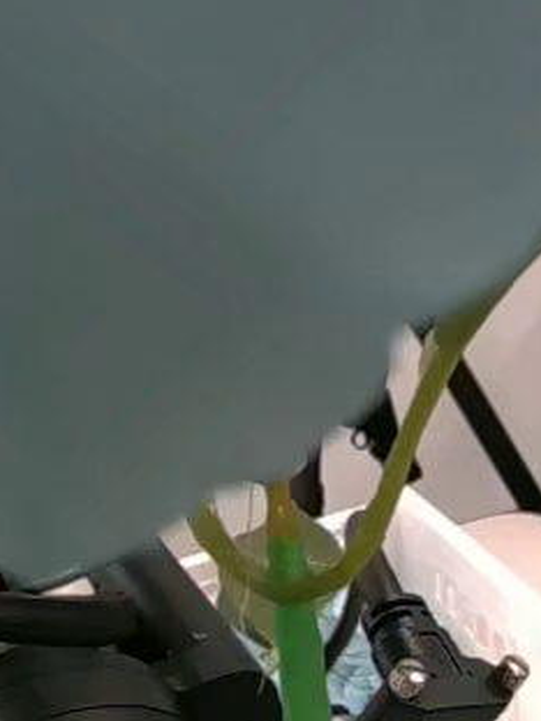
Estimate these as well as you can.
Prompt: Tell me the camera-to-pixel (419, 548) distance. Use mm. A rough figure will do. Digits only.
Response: 683

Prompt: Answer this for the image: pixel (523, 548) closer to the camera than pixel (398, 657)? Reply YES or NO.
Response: NO

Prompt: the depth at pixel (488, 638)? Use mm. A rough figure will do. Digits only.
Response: 587

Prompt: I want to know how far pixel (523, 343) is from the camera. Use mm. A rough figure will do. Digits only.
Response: 2309

